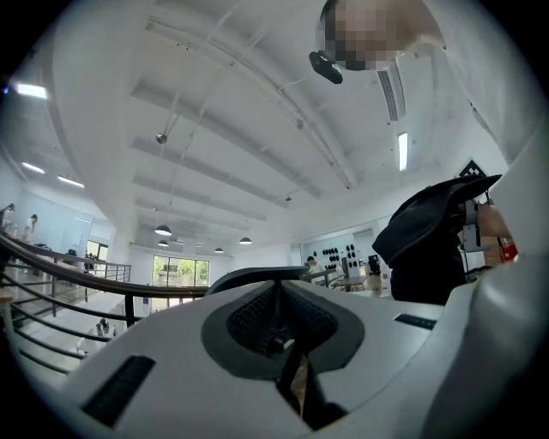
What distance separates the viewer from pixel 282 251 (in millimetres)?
5404

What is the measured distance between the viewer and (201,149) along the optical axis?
8.464 feet

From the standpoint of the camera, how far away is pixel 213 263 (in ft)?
21.538

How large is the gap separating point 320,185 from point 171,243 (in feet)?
24.611

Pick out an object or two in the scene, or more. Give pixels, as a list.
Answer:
- clothing (429,241)

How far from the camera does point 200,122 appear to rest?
181.9cm

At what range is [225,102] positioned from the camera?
1.660m

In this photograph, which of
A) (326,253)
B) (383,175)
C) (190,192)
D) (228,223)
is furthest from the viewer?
(228,223)

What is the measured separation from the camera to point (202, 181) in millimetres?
3604

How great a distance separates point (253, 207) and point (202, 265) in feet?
14.951

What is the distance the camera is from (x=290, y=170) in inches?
135.68

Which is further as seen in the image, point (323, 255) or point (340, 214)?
point (323, 255)

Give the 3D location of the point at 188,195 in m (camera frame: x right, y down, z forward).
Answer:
(-3.052, -0.807, 3.994)

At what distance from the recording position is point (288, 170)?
3427 mm

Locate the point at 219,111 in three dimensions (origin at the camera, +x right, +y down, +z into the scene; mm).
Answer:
(-1001, -1910, 1792)

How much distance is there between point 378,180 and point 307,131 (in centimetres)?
306.1

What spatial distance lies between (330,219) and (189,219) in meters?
5.684

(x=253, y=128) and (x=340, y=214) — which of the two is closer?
(x=253, y=128)
